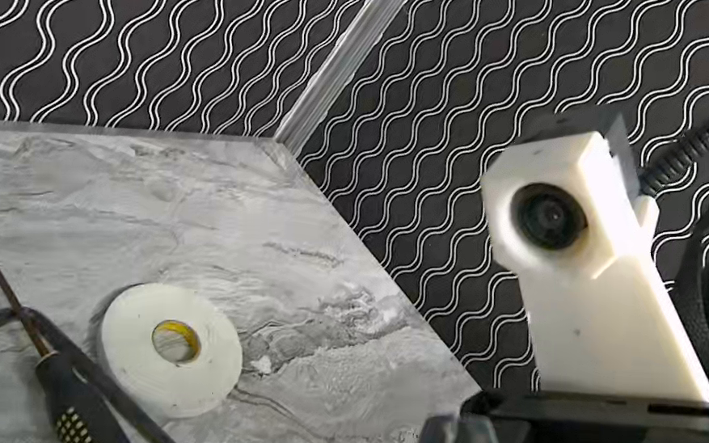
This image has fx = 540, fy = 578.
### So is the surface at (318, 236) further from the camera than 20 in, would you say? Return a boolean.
true

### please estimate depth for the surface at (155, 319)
about 20.7 in

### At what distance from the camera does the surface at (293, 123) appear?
about 36.9 in

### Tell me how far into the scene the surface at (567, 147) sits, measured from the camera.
about 4.9 in

